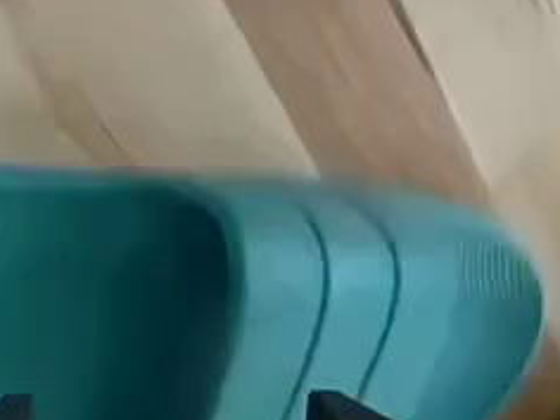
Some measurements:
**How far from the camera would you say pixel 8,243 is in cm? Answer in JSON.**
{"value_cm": 18.7}

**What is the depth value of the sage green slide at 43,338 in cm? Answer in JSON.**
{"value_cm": 19.3}

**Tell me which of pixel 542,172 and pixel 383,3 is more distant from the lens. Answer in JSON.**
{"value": "pixel 542,172"}

